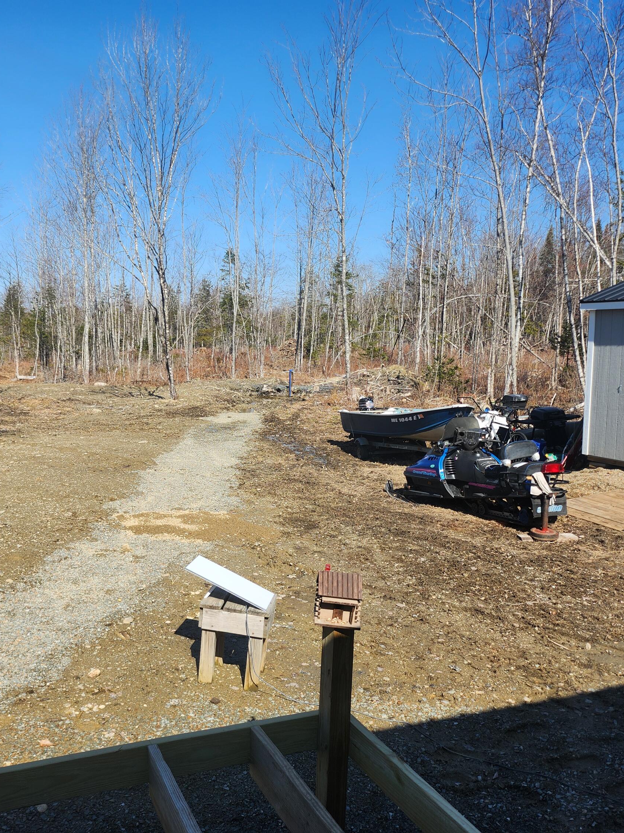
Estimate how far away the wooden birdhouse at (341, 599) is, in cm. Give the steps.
Endpoints: (337, 572), (337, 628)
Actual size ≈ 22.2 cm
Apparent size = 628 − 572 = 56 px
Focal length ≈ 770 px
Depth = focal length × actual size ÷ apparent size = 770 × 22.2 ÷ 56 = 305.2 cm
